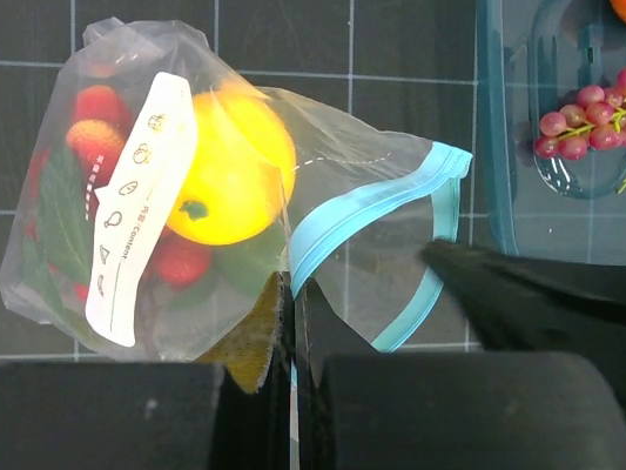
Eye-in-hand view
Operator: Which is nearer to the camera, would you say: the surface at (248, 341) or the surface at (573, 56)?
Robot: the surface at (248, 341)
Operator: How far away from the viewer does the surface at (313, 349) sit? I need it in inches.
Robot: ~3.4 inches
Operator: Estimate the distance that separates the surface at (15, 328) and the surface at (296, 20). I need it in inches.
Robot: ~12.4 inches
